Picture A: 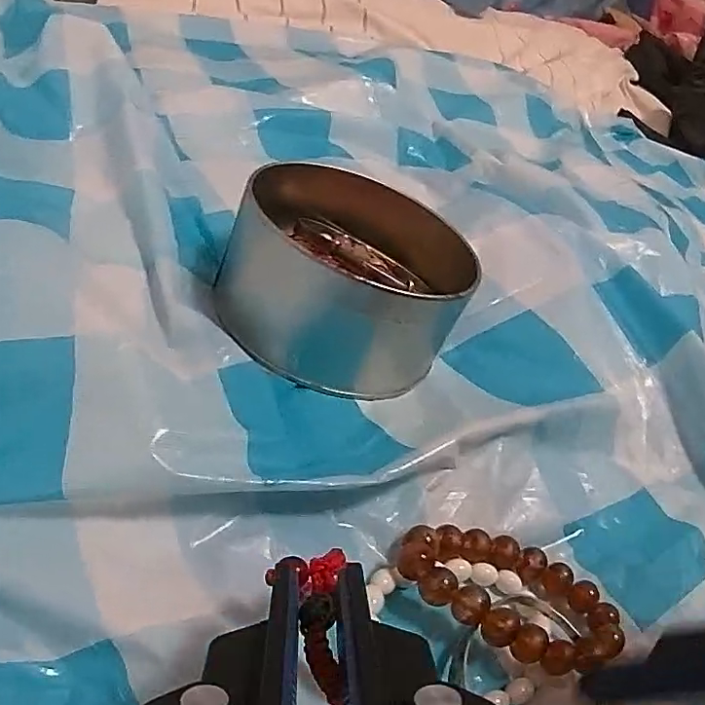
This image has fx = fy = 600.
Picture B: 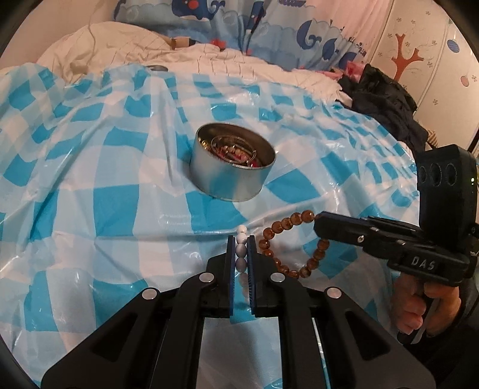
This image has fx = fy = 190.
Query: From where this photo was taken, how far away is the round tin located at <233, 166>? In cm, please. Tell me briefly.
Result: Maybe 17.5 centimetres.
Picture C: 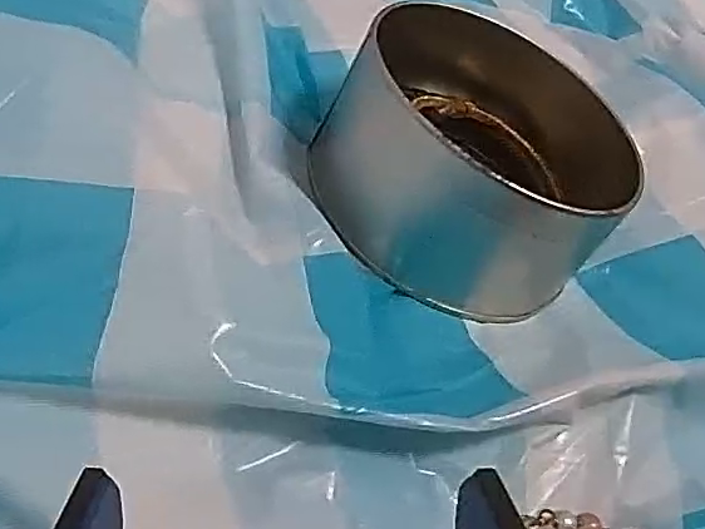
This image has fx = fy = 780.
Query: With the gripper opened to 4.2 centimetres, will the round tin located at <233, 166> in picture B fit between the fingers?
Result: nope
